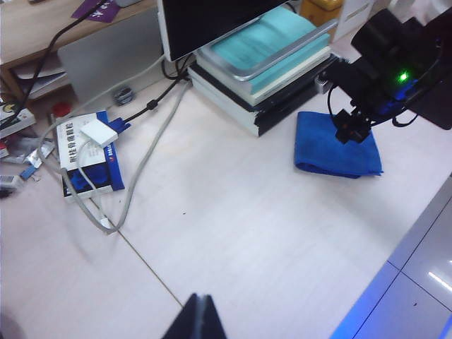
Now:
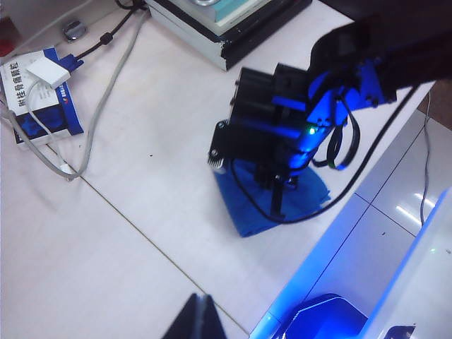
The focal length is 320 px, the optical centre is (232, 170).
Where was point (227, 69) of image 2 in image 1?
[259, 135]
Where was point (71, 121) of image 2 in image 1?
[115, 177]
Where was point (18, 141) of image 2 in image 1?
[65, 194]
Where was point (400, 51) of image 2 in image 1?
moved
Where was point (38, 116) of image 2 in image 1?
[86, 172]
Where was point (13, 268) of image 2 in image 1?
[47, 318]
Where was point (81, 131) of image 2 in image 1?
[122, 187]
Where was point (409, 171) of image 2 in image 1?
[441, 238]
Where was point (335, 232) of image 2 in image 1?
[363, 299]
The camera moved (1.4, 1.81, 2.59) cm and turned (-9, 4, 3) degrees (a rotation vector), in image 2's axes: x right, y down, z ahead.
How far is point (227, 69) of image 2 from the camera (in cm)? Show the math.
Match in image 1: (259, 135)
Lens distortion: small
Corrected for the turn = (259, 135) rotated by (9, -4, -3) degrees = (234, 82)
Disparity in y = 82 - 69 = 13 px
Pixels from centre = 82 - 170 = -88 px
Depth = (focal length * move down - pixels from centre * move ahead) / disparity = (320 * 1.81 - (-88) * 2.59) / 13 = (579.2 - (-227.92)) / 13 = 807.12 / 13 = 62.1 cm
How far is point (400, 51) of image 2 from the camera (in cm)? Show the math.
Match in image 1: it moved, so can't triangulate
Estimated depth ~ 23.8 cm
